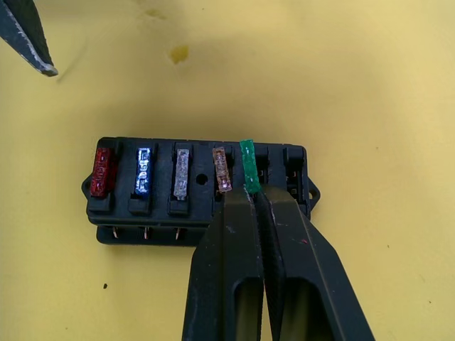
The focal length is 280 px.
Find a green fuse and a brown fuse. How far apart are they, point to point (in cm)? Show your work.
Green fuse: pixel (247, 165), depth ≈ 10.4 cm
Brown fuse: pixel (221, 169), depth ≈ 11.1 cm
Gap in the image plane ≈ 1.0 cm
Depth gap = 11.1 - 10.4 = 0.7 cm
Total distance = √(gap in the image plane² + depth gap²) = √(1.0² + 0.7²) = 1.2 cm
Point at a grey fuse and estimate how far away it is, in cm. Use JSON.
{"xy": [180, 172], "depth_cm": 11.5}
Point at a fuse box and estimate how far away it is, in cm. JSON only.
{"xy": [200, 187], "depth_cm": 11.6}
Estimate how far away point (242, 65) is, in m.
0.160
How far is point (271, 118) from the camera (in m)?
0.151
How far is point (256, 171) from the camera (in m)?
0.104
